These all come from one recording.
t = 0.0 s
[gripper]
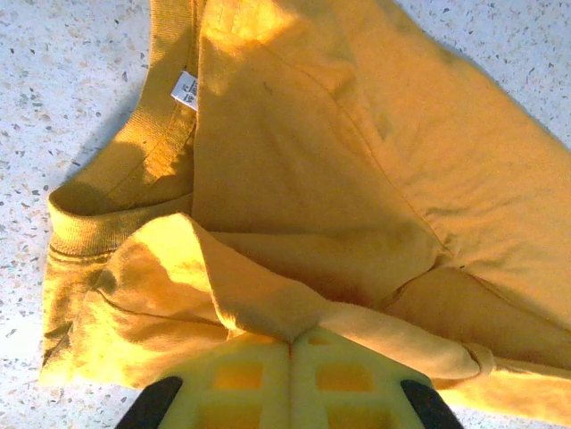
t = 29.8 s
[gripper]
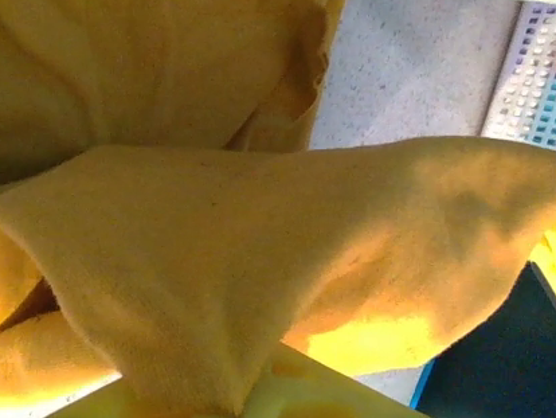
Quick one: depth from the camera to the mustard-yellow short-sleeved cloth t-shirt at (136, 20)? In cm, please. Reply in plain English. The mustard-yellow short-sleeved cloth t-shirt at (136, 20) appears at a camera distance of 20.4 centimeters.
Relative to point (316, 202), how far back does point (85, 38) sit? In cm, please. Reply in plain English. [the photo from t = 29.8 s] The depth of point (85, 38) minus the depth of point (316, 202) comes out to 7.4 centimeters.
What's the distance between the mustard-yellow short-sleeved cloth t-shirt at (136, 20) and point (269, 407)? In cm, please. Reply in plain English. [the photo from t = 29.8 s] The mustard-yellow short-sleeved cloth t-shirt at (136, 20) and point (269, 407) sit about 17.7 centimeters from each other.
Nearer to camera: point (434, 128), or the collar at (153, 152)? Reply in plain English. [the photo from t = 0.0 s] Of the collar at (153, 152) and point (434, 128), the one nearer the lens is the collar at (153, 152).
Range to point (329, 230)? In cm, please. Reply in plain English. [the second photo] The range from the camera to point (329, 230) is 10.5 centimeters.
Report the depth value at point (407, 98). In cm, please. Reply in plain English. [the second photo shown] The z-distance from the camera to point (407, 98) is 42.8 centimeters.
